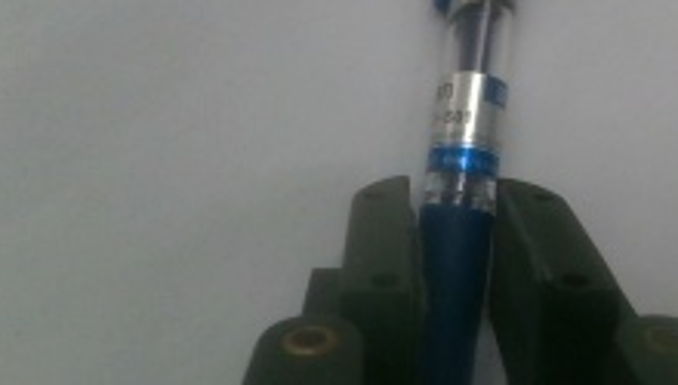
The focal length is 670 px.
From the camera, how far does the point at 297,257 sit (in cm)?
11.3

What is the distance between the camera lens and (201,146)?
11.7 centimetres

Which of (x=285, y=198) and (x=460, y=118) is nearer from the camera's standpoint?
(x=460, y=118)

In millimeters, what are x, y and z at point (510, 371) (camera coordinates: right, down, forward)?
(22, 23, 84)

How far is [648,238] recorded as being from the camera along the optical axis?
0.11m

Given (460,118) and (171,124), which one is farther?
(171,124)

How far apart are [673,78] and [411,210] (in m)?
0.06

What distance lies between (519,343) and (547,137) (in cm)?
4.8

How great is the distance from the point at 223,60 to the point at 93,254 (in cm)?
4.0

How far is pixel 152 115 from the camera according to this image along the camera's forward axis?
118 mm

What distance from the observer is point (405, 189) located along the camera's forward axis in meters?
0.10

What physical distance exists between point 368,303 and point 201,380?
4.6 centimetres

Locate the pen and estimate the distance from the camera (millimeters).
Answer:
[469,56], 98 millimeters

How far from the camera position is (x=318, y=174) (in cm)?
11.5

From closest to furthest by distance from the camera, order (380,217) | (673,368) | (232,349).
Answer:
(673,368)
(380,217)
(232,349)

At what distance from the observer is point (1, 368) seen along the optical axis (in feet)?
0.36

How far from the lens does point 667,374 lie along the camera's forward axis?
6.3 cm

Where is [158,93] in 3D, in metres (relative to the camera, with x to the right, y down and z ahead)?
(-0.031, -0.017, 0.119)
